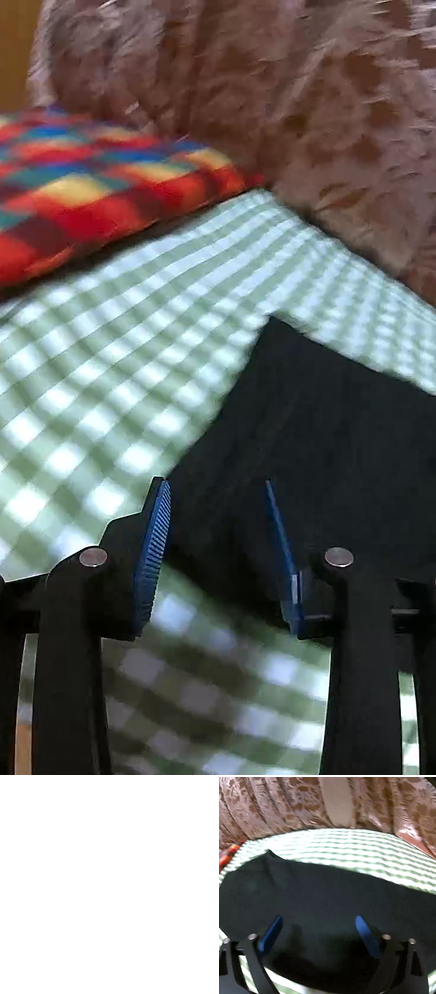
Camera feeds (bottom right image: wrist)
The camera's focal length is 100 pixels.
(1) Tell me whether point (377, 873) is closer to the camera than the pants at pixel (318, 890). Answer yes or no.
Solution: no
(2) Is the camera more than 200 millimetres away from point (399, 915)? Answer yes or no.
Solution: no
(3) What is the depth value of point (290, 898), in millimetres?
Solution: 172 millimetres
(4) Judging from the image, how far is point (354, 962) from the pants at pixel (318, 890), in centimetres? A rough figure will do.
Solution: 13 centimetres
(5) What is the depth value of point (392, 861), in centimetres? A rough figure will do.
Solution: 24 centimetres
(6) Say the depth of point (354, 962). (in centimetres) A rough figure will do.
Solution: 10 centimetres
